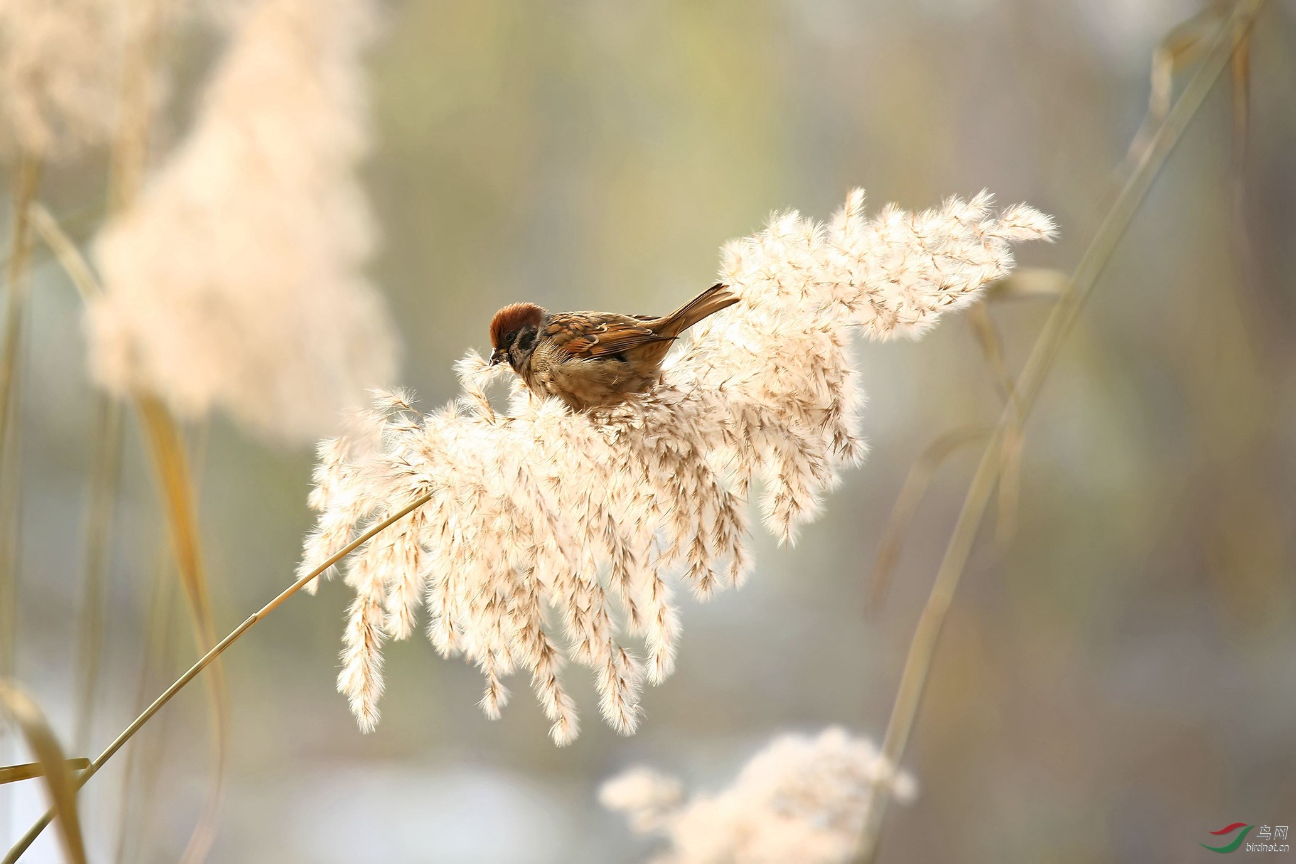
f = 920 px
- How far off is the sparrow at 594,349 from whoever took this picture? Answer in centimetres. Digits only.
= 48.3
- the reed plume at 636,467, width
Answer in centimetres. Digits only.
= 16.6
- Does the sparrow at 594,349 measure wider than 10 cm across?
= No.
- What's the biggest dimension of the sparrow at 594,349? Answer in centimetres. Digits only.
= 13.3
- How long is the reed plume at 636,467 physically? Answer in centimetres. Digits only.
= 41.0
